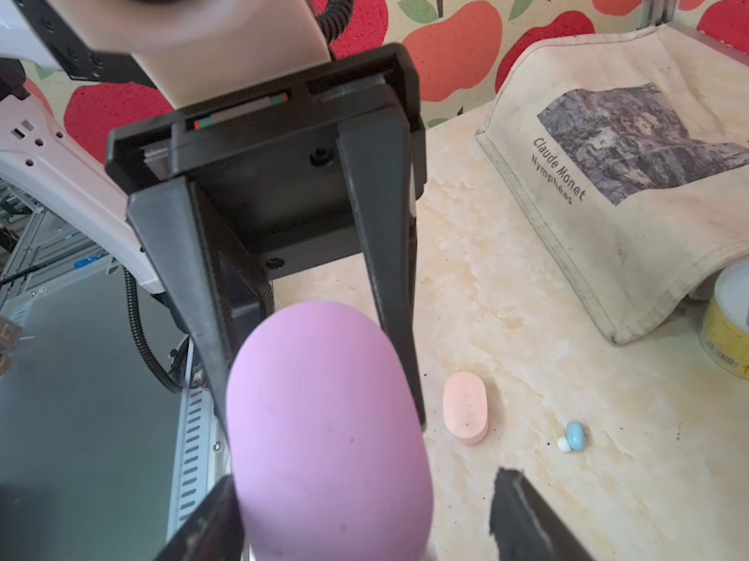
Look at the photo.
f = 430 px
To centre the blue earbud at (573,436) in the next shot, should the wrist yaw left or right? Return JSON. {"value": "right"}
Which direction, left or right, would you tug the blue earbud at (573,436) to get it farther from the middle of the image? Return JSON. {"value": "right"}
